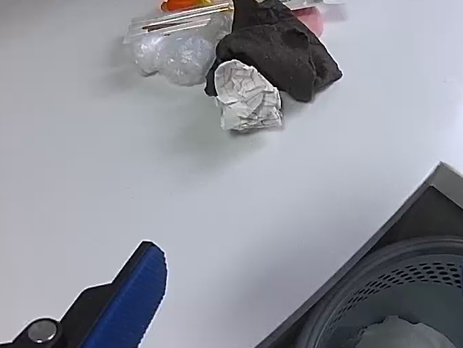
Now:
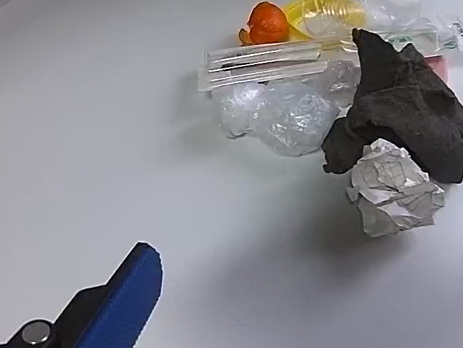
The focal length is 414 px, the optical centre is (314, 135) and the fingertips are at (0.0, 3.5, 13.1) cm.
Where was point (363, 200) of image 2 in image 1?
[221, 103]
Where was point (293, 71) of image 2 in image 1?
[192, 25]
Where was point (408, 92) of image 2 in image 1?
[264, 29]
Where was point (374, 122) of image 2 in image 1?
[233, 50]
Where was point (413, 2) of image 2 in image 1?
out of view
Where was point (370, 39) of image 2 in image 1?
out of view
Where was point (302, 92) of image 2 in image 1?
[190, 36]
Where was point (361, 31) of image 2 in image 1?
out of view
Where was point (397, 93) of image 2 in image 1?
[255, 30]
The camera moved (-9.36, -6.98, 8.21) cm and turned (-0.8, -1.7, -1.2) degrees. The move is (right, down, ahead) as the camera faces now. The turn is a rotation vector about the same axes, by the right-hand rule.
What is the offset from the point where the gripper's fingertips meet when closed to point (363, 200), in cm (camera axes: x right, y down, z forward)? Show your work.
In image 1: (221, 103)
Lens distortion: small
With the camera's turn undone = (221, 103) rotated by (0.8, 1.7, 1.2) degrees = (234, 96)
Disparity in x = 234 − 363 = -129 px
Pixels from centre = 234 − 314 = -80 px
Depth = (focal length × move right − pixels from centre × move ahead) ÷ disparity = (414 × (-9.36) − (-80) × 8.21) ÷ (-129) = (-3875.04 − (-656.8)) ÷ (-129) = -3218.24 ÷ (-129) = 24.9 cm
Right of the camera = (x − centre x) × depth ÷ focal length = (363 − 314) × 24.9 ÷ 414 = 2.9 cm
Down from the camera = (y − centre y) × depth ÷ focal length = (200 − 135) × 24.9 ÷ 414 = 3.9 cm
From the fingertips = (right, down, depth) − fingertips = (2.9, 3.9, 24.9) − (0.0, 3.5, 13.1) = (2.9, 0.4, 11.8) cm
Would closing now pinch that exact spot? no
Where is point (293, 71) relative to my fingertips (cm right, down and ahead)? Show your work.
In image 1: (192, 25)
Lens distortion: too large to triangulate
Estimated depth ≈ 31.1 cm
Right of the camera = (x − centre x) × depth ÷ focal length = (293 − 314) × 31.1 ÷ 414 = -1.6 cm
Down from the camera = (y − centre y) × depth ÷ focal length = (71 − 135) × 31.1 ÷ 414 = -4.8 cm
From the fingertips = (right, down, depth) − fingertips = (-1.6, -4.8, 31.1) − (0.0, 3.5, 13.1) = (-1.6, -8.3, 18.0) cm
Would closing now pinch that exact spot? no
